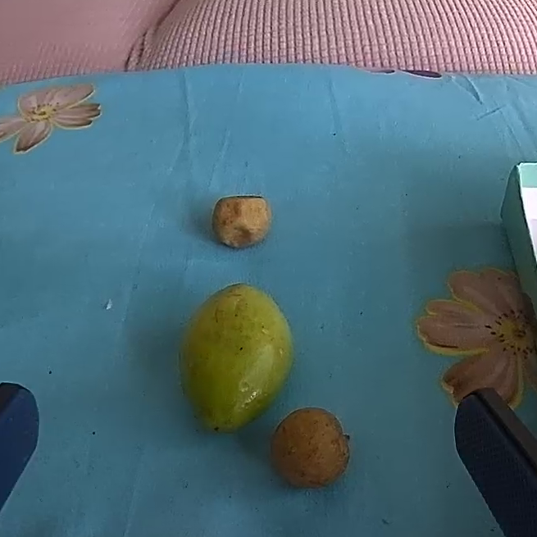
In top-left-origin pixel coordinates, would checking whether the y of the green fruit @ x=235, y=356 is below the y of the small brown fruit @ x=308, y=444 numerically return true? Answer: yes
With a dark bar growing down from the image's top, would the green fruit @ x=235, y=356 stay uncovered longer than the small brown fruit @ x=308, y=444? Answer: no
